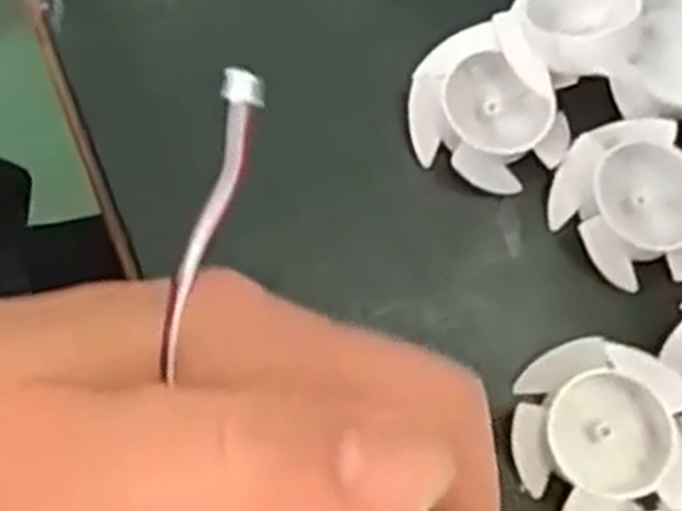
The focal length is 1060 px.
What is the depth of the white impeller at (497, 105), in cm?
26.7
